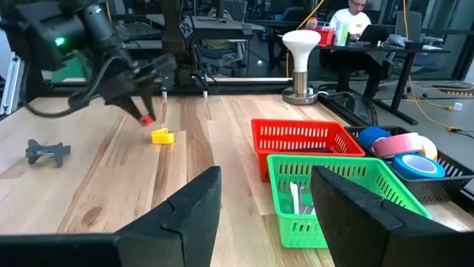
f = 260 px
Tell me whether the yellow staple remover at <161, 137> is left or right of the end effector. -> left
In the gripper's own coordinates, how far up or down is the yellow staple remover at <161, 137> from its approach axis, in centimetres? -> down by 11.8
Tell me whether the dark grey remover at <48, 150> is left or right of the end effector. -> left
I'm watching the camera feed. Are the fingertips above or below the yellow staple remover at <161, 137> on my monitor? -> below
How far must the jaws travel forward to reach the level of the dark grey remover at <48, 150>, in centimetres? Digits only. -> 26.1
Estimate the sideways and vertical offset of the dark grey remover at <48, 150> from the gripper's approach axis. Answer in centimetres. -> left by 30.8 and down by 11.0
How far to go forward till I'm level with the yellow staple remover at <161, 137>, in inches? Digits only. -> 13.3
